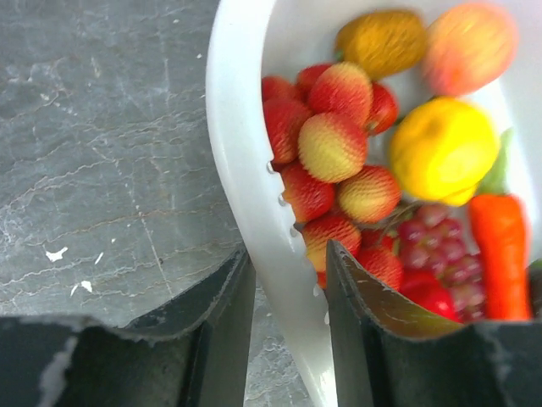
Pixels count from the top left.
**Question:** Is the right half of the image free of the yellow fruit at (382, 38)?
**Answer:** no

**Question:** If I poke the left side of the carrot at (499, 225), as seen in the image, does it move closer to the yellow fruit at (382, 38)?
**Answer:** no

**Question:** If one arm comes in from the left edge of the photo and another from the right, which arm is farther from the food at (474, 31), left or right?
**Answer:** left

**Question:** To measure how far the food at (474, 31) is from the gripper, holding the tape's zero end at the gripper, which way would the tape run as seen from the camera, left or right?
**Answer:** right

